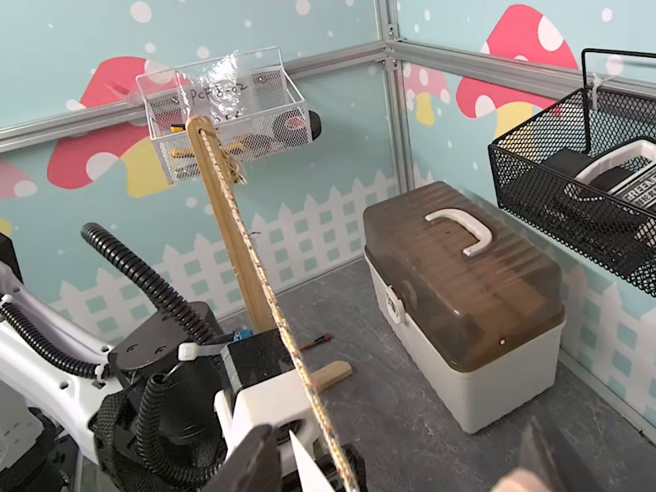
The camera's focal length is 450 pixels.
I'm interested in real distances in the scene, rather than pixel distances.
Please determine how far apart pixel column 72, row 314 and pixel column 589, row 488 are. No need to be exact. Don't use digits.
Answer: Forty inches.
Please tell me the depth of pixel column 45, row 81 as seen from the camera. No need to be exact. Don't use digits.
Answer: Thirty inches.
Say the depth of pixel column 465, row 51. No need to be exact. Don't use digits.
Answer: Twenty-eight inches.
